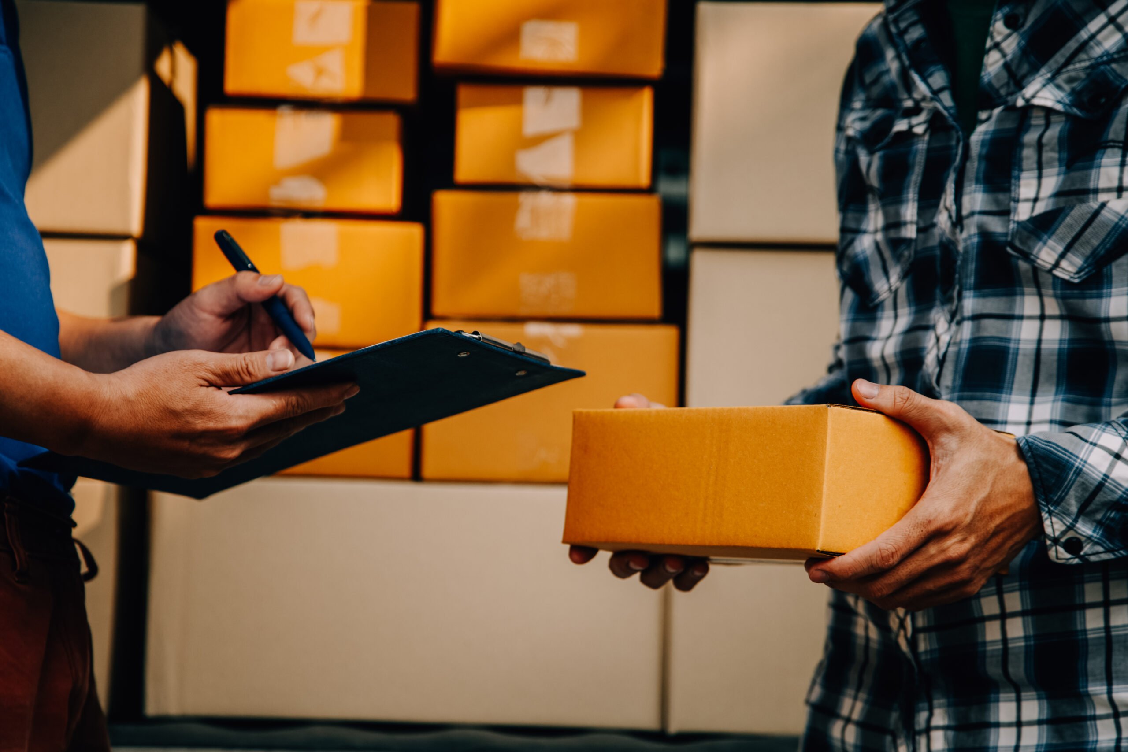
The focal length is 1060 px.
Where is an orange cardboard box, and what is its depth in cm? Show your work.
Location: (740, 479)
Endpoints: (571, 483), (926, 476)
Apparent size = sqrt((926 - 571)^2 + (483 - 476)^2) = 355 px
Real size: about 19.2 cm
Distance from the camera = focal length * real size / apparent size = 1060 * 19.2 / 355 = 57.3 cm
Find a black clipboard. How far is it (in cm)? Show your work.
Location: (375, 410)
Endpoints: (27, 464), (582, 374)
Apparent size = sqrt((582 - 27)^2 + (464 - 374)^2) = 562 px
Real size: about 33.7 cm
Distance from the camera = focal length * real size / apparent size = 1060 * 33.7 / 562 = 63.6 cm
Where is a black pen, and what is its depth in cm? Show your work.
Location: (272, 301)
Endpoints: (218, 231), (313, 360)
Apparent size = sqrt((313 - 218)^2 + (360 - 231)^2) = 160 px
Real size: about 11.0 cm
Distance from the camera = focal length * real size / apparent size = 1060 * 11.0 / 160 = 72.9 cm
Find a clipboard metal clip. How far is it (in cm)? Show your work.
Location: (506, 345)
Endpoints: (456, 331), (551, 361)
Apparent size = sqrt((551 - 456)^2 + (361 - 331)^2) = 100 px
Real size: about 5.6 cm
Distance from the camera = focal length * real size / apparent size = 1060 * 5.6 / 100 = 59.4 cm
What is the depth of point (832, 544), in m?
0.55
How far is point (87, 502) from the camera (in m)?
1.11
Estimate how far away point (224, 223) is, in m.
1.13
